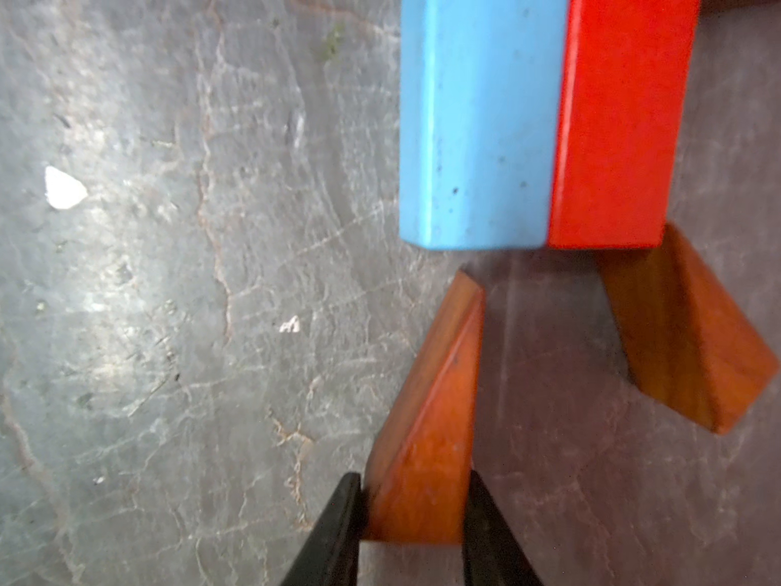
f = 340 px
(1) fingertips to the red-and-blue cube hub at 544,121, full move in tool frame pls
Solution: 1.1 in to the right, 3.4 in up, 0.6 in forward
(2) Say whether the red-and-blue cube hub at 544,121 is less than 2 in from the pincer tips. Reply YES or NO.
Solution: NO
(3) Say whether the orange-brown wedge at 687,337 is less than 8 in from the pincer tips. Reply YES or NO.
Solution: YES
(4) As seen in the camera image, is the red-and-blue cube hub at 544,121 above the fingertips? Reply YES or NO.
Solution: YES
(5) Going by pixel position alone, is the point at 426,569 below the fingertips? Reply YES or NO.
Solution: YES
